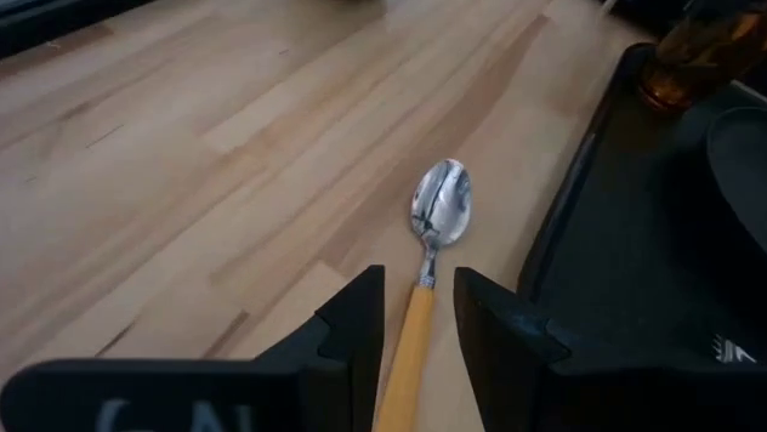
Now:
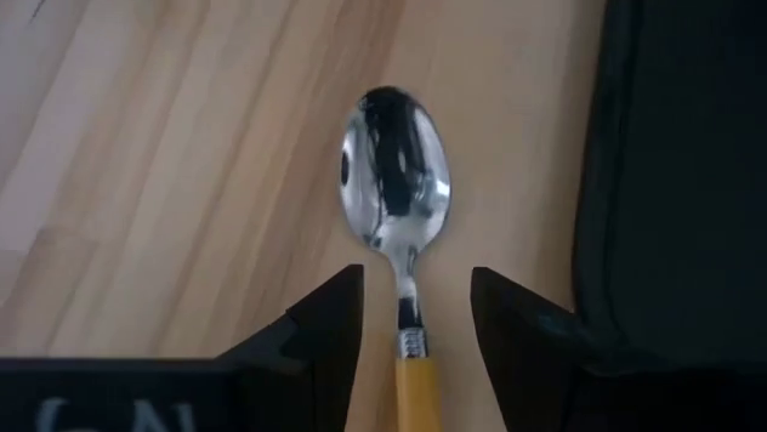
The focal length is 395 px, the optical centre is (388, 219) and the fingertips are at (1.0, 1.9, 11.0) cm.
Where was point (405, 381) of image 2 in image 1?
[416, 299]
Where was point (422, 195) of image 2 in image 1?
[453, 220]
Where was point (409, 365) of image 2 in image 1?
[421, 290]
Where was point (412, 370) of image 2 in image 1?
[422, 293]
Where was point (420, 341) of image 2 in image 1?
[431, 282]
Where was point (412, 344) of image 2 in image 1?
[426, 281]
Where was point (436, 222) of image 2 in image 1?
[456, 234]
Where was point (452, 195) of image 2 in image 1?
[469, 223]
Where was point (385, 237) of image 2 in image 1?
[425, 233]
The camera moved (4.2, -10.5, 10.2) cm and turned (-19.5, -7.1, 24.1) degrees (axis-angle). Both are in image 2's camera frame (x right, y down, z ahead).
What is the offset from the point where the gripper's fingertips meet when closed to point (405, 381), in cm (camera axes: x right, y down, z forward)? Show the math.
In image 1: (416, 299)
Lens distortion: small
Without the rotation = (416, 299) rotated by (19.5, 7.1, -24.1) degrees = (467, 138)
Shift in y = 138 − 381 = -243 px
Pixels from centre = 138 − 219 = -81 px
Depth = (focal length × move down − pixels from centre × move ahead) ÷ shift = (395 × (-10.5) − (-81) × 10.2) ÷ (-243) = (-4147.5 − (-826.2)) ÷ (-243) = -3321.3 ÷ (-243) = 13.7 cm
Right of the camera = (x − centre x) × depth ÷ focal length = (405 − 388) × 13.7 ÷ 395 = 0.6 cm
Down from the camera = (y − centre y) × depth ÷ focal length = (381 − 219) × 13.7 ÷ 395 = 5.6 cm
Offset = (right, down, depth) − fingertips = (0.6, 5.6, 13.7) − (1.0, 1.9, 11.0) = (-0.4, 3.7, 2.7) cm
Would the fingertips close on that exact spot? no
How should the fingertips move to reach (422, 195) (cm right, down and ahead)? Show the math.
In image 1: (453, 220)
Lens distortion: small
Without the rotation = (453, 220) rotated by (19.5, 7.1, -24.1) degrees = (474, 41)
Shift in y = 41 − 195 = -154 px
Pixels from centre = 41 − 219 = -178 px
Depth = (focal length × move down − pixels from centre × move ahead) ÷ shift = (395 × (-10.5) − (-178) × 10.2) ÷ (-154) = (-4147.5 − (-1815.6)) ÷ (-154) = -2331.9 ÷ (-154) = 15.1 cm
Right of the camera = (x − centre x) × depth ÷ focal length = (422 − 388) × 15.1 ÷ 395 = 1.3 cm
Down from the camera = (y − centre y) × depth ÷ focal length = (195 − 219) × 15.1 ÷ 395 = -0.9 cm
Offset = (right, down, depth) − fingertips = (1.3, -0.9, 15.1) − (1.0, 1.9, 11.0) = (0.3, -2.8, 4.1) cm
Would the fingertips close on that exact spot? no
